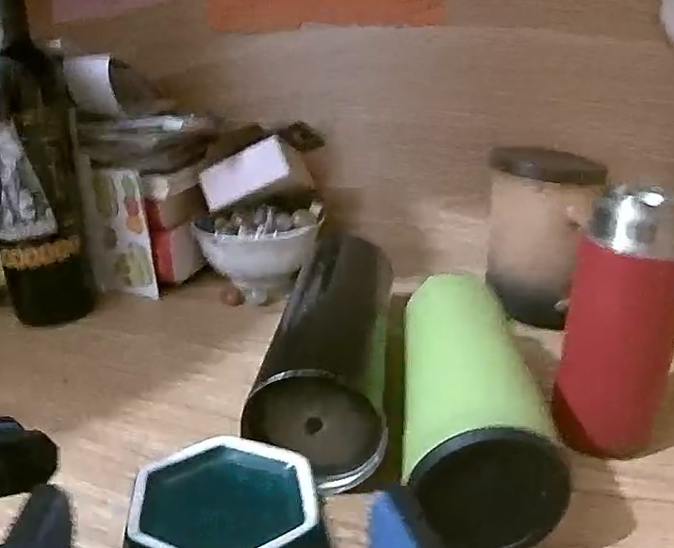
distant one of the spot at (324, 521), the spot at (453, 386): The spot at (453, 386).
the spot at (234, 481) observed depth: 0.137 metres.
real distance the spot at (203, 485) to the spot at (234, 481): 0.008 metres.
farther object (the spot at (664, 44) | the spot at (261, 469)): The spot at (664, 44).
